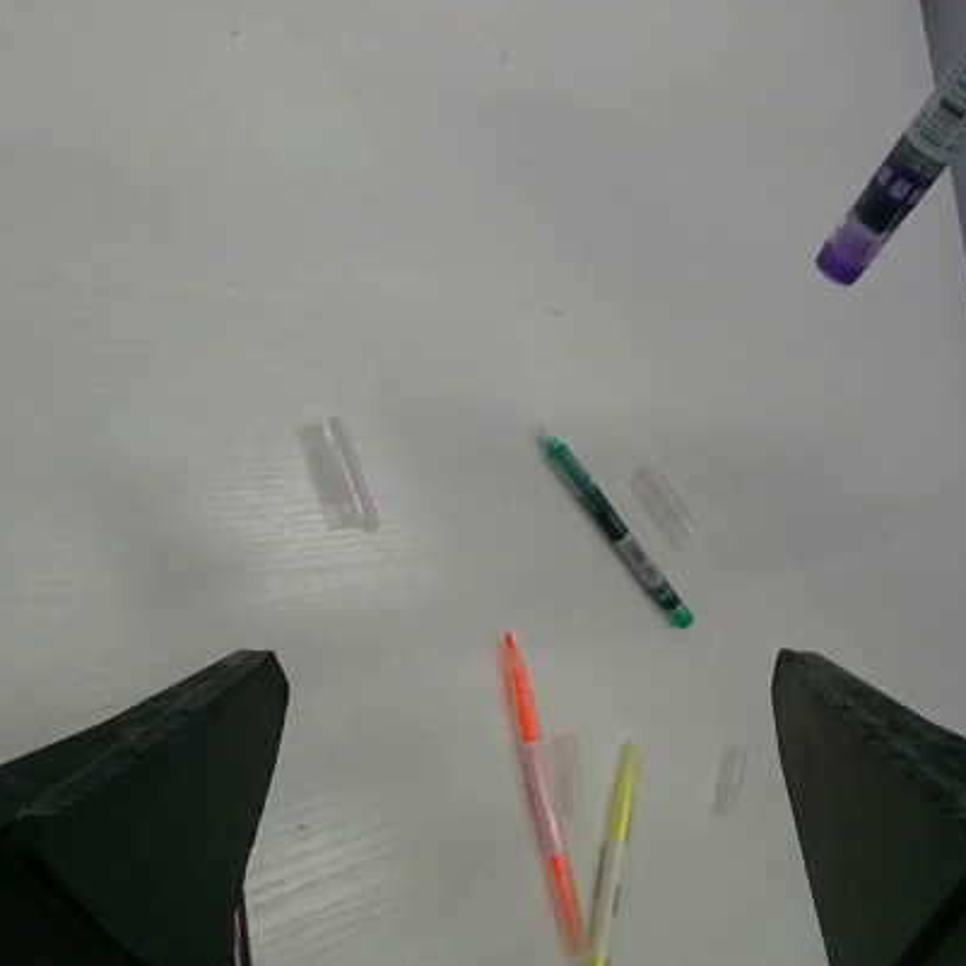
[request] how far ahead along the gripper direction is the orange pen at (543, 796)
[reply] about 9.0 cm
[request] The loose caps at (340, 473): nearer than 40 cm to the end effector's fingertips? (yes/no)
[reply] yes
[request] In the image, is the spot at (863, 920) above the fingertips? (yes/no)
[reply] no
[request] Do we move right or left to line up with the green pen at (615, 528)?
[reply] right
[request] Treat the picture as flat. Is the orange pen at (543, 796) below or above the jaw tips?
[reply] below
